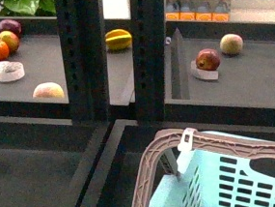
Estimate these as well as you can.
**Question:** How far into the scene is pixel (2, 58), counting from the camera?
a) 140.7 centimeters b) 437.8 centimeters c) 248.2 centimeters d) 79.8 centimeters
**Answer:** a

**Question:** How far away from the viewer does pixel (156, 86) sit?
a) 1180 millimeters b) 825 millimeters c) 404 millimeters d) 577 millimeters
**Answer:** b

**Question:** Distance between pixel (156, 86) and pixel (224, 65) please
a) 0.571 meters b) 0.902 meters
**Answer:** a

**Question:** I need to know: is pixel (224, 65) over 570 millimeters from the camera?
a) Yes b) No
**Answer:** a

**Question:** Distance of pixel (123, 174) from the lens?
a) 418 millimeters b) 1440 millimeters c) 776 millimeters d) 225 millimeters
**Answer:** c

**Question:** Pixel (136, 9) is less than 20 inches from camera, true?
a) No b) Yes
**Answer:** a

